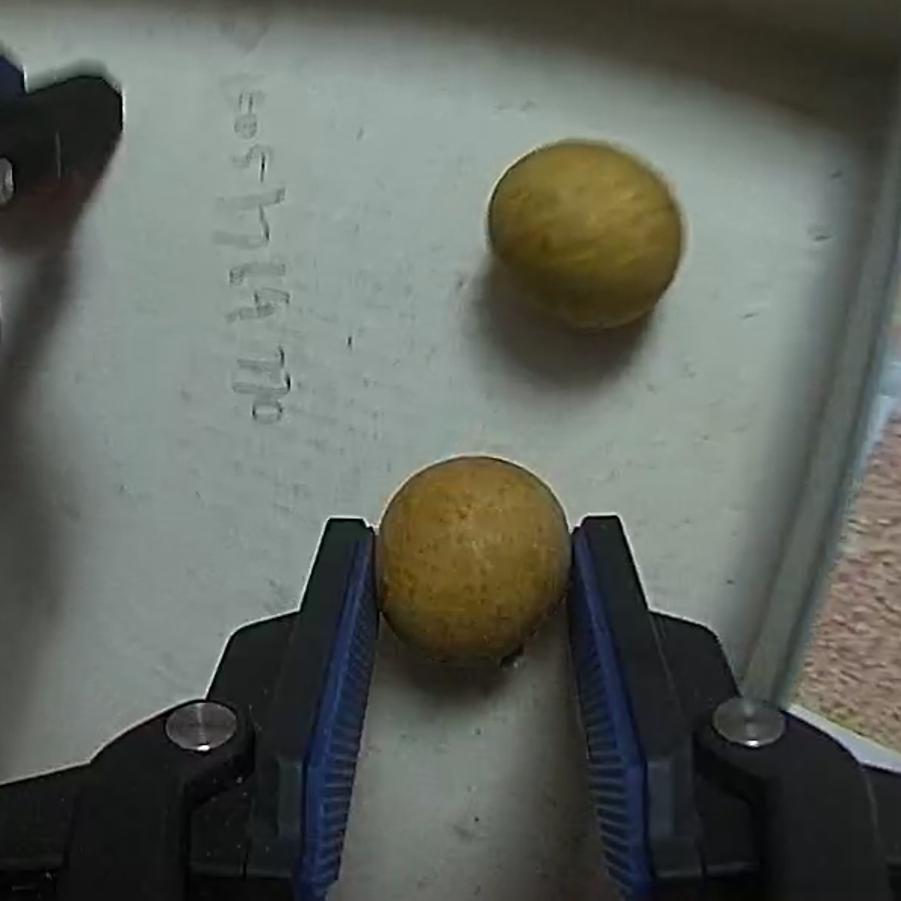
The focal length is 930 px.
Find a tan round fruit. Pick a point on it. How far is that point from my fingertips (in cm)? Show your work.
Where the fingertips would meet: pixel (474, 571), depth ≈ 12.9 cm
Tan round fruit: pixel (469, 569), depth ≈ 10.7 cm
Ahead = object depth - fingertip depth = 10.7 - 12.9 = -2.2 cm
Right of the fingertips ≈ -0.1 cm
Down from the fingertips ≈ -0.6 cm
Distance = √(ahead² + right² + down²) = √((-2.2)² + (-0.1)² + (-0.6)²) = 2.3 cm
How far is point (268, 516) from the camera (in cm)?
14.5
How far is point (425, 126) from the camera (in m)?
0.153
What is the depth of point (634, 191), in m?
0.121
